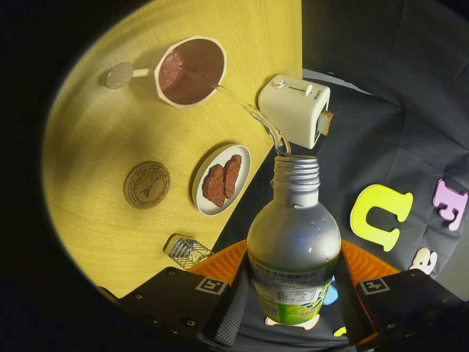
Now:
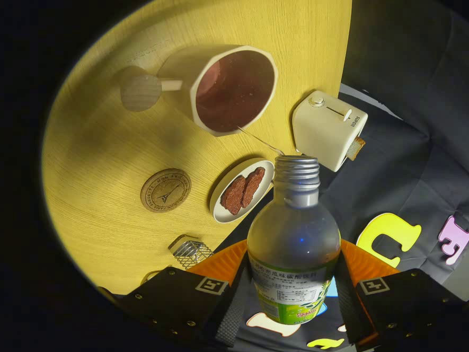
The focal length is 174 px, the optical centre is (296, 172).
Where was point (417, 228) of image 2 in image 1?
[409, 196]
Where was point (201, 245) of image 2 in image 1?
[195, 242]
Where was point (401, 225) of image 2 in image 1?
[391, 195]
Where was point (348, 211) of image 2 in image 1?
[334, 188]
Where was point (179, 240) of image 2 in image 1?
[171, 240]
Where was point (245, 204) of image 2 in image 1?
[229, 194]
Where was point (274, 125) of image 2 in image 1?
[242, 111]
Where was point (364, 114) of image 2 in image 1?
[326, 88]
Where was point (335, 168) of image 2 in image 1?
[309, 145]
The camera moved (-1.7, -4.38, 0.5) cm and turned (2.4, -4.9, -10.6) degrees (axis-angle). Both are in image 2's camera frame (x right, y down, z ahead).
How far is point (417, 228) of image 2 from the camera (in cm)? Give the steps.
In image 1: (409, 196)
Lens distortion: too large to triangulate
Depth ≈ 64.9 cm
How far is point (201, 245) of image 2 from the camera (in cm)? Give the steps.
In image 1: (195, 242)
Lens distortion: too large to triangulate
Depth ≈ 34.7 cm
